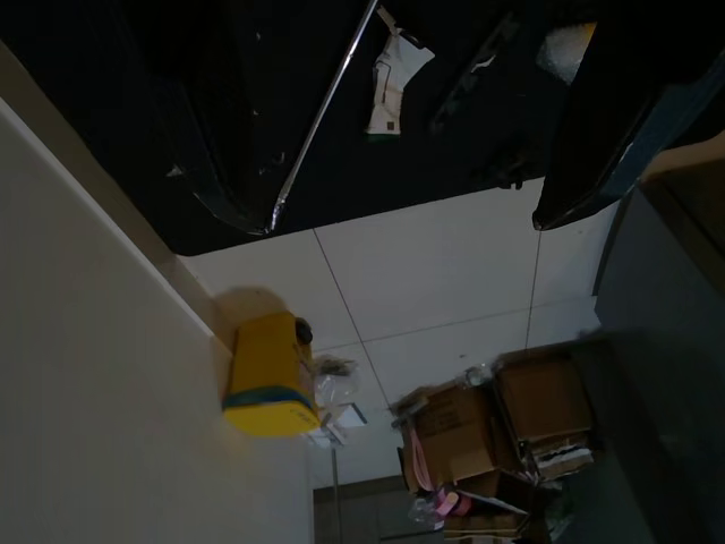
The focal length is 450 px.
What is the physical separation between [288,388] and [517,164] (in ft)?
2.075

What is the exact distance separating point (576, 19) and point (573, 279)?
0.632 metres

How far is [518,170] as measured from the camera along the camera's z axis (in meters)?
0.766

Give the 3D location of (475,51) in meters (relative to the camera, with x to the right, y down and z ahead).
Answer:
(0.159, -0.317, 0.631)

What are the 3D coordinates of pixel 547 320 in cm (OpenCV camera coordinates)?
(50.1, 11.8, 121.1)

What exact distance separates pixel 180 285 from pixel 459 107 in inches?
24.65

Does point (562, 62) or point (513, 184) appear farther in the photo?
point (513, 184)

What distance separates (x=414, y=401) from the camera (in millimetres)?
1495

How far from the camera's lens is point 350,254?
0.950 metres

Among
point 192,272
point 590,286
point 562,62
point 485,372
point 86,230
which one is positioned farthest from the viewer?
point 485,372

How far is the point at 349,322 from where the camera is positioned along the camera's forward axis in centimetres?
112.9

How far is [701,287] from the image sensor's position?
729mm

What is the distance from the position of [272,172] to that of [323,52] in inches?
8.68

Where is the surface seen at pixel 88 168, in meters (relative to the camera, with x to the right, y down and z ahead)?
(-0.447, -0.176, 0.728)

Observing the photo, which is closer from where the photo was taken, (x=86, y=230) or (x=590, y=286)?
(x=86, y=230)

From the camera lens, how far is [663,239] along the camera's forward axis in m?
0.797

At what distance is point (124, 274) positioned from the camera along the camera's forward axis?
777 mm

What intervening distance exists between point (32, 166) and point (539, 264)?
975mm

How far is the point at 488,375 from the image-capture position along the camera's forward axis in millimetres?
1391

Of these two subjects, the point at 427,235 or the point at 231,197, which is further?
the point at 427,235

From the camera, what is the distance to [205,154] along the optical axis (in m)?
0.076

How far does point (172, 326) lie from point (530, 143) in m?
0.743

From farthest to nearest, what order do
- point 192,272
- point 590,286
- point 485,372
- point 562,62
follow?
1. point 485,372
2. point 590,286
3. point 192,272
4. point 562,62
